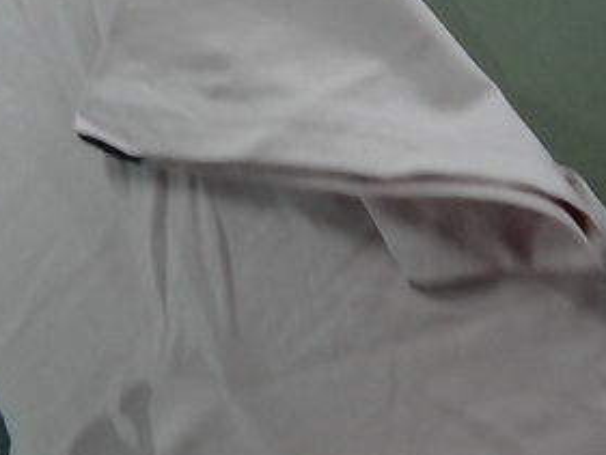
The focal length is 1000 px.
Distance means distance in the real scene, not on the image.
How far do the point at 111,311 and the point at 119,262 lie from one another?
0.050 feet

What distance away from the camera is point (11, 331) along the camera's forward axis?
326 millimetres

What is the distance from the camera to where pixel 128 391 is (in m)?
0.31

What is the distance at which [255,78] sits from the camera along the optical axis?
300mm

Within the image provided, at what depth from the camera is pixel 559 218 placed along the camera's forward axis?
0.26 metres

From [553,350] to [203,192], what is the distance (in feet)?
0.37

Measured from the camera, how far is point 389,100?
284 millimetres

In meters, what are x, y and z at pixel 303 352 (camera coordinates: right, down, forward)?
(0.000, 0.036, 0.293)

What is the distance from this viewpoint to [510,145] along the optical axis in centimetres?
26.7

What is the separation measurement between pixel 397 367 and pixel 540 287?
4.6cm

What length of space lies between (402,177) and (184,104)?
0.08 meters

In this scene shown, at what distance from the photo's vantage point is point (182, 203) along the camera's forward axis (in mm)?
310

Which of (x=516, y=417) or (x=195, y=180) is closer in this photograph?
(x=516, y=417)

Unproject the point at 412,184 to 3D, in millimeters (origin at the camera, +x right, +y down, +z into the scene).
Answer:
(30, -12, 275)

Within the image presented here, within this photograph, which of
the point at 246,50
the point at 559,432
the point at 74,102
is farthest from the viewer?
the point at 74,102

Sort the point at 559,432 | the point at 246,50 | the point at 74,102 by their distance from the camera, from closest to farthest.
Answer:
the point at 559,432, the point at 246,50, the point at 74,102

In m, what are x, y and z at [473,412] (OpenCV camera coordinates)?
(0.047, 0.050, 0.276)

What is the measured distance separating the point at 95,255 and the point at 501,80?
137 millimetres

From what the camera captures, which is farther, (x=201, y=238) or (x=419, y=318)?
(x=201, y=238)

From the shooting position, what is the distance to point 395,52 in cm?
28.6

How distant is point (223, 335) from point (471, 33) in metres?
0.12

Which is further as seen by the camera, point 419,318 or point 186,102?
point 186,102

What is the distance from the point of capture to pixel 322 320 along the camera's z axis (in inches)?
11.50
